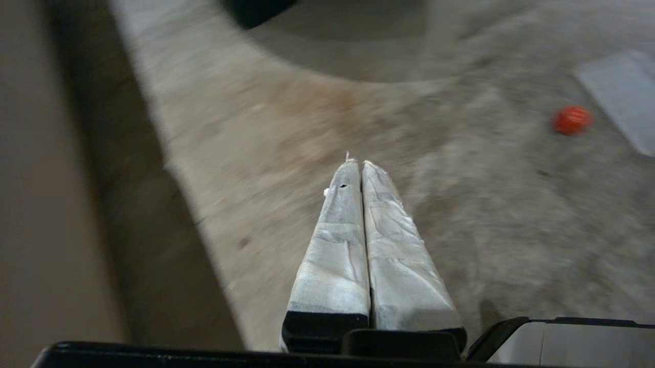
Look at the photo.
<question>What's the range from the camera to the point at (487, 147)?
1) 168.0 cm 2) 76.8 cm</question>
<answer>2</answer>
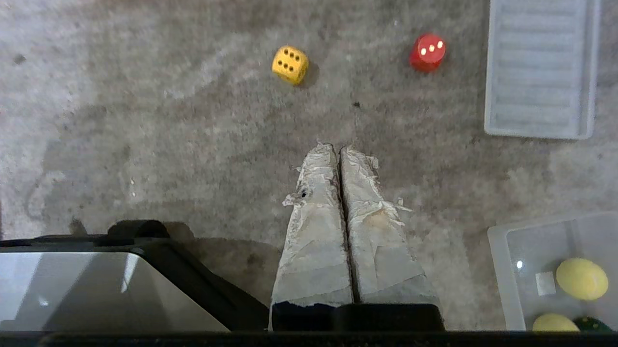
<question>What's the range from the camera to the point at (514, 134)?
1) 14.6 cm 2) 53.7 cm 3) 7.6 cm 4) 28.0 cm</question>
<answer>2</answer>
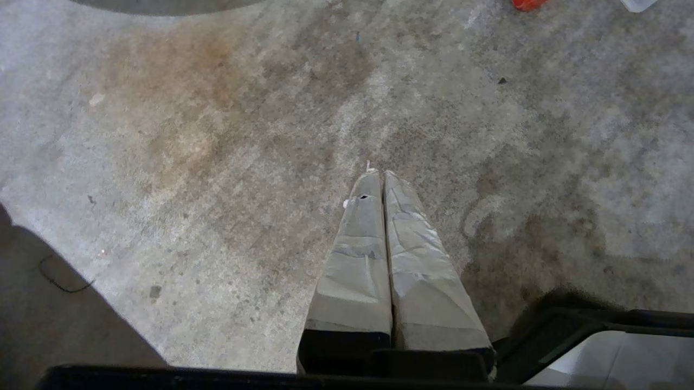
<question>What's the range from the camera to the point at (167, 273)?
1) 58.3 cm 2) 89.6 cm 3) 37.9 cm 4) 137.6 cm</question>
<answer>1</answer>
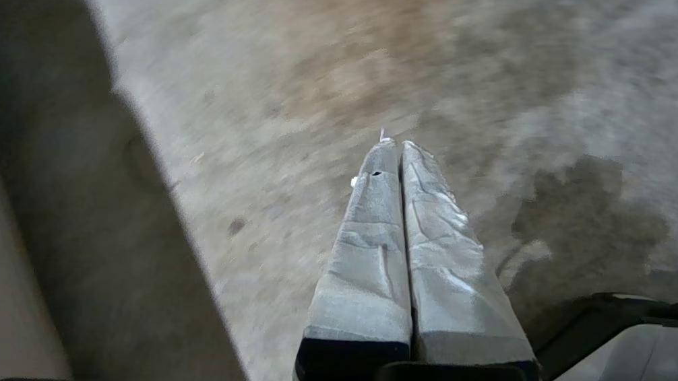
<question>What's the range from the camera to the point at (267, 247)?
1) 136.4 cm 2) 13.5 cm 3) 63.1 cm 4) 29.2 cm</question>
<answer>3</answer>
